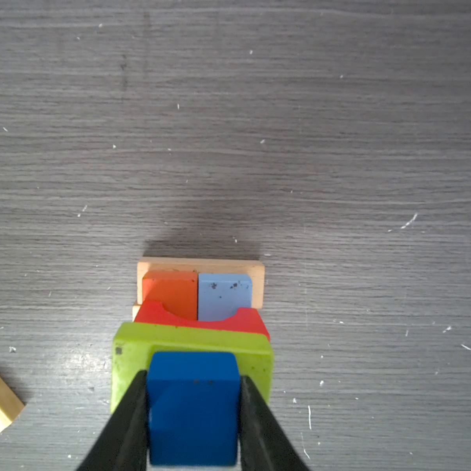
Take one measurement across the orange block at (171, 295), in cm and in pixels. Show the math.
Physical size ≈ 2.9 cm
Edge pixels: (143, 294), (197, 296)
Size in the image = √((197 − 143)² + (296 − 294)²) = 54 px
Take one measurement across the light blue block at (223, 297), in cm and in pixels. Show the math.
Physical size ≈ 2.9 cm
Edge pixels: (198, 297), (251, 297)
Size in the image = 251 − 198 = 53 px
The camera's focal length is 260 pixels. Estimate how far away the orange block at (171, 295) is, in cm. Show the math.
Depth = focal length × physical size / size in the image = 260 × 2.9 / 54 = 14.0 cm
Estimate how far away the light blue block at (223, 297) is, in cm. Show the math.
Depth = focal length × physical size / size in the image = 260 × 2.9 / 53 = 14.2 cm
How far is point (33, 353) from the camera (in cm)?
18.0
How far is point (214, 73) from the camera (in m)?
0.151
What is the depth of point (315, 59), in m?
0.148
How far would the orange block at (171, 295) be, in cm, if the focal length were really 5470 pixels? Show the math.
Depth = focal length × physical size / size in the image = 5470 × 2.9 / 54 = 293.8 cm
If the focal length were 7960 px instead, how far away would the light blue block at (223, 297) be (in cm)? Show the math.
Depth = focal length × physical size / size in the image = 7960 × 2.9 / 53 = 435.5 cm
